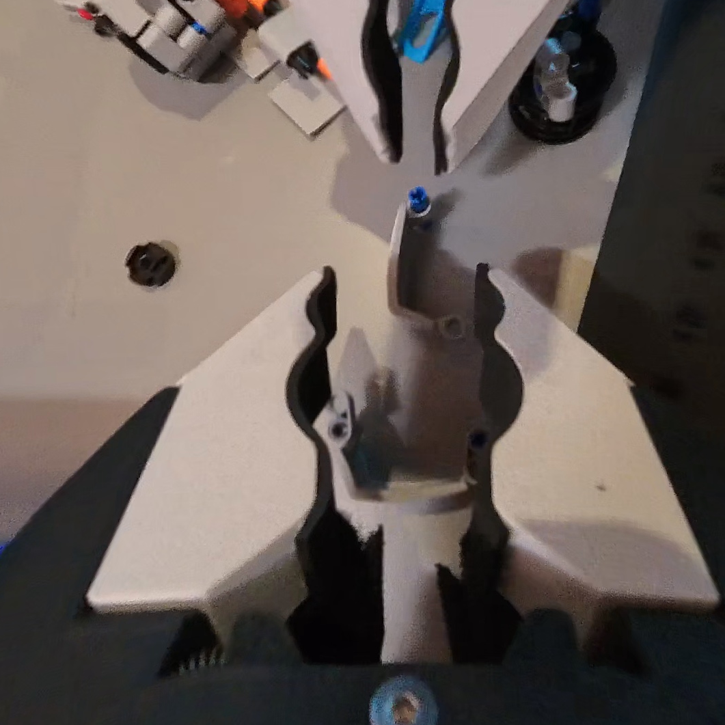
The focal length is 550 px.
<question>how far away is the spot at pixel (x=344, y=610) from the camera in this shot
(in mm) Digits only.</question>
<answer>177</answer>
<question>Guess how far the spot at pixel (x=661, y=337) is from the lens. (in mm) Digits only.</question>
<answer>146</answer>
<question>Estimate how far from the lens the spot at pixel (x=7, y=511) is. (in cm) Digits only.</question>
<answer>20.5</answer>
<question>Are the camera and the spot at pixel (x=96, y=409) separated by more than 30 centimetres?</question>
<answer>No.</answer>
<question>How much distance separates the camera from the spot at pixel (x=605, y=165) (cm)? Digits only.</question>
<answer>17.1</answer>
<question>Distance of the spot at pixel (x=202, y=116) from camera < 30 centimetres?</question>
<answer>Yes.</answer>
